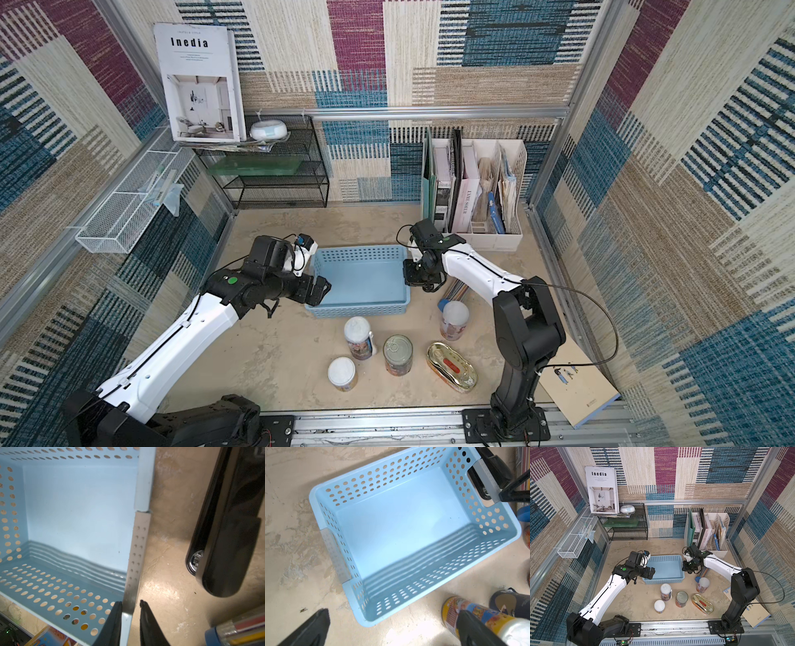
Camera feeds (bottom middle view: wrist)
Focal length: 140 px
Operator: Where does the black stapler at (498, 466) lie vertically with respect to the gripper's line of approach, according to the wrist camera in mm? No need to be exact. Tell me briefly.
Robot: Should be 87 mm up.
Operator: lateral delta fingertips to the black stapler at (498, 466)
Report lengths in mm. No need to be exact. Tell me briefly.
Robot: 213 mm right, roughly.
Operator: Suppose you drive the end effector forward by 500 mm. Would you still come up short of the light-blue perforated basket at (395, 522)?
Robot: Nope.
Operator: Depth reading at the black stapler at (498, 466) in mm? No need to be exact. Tell me briefly.
Robot: Around 284 mm.
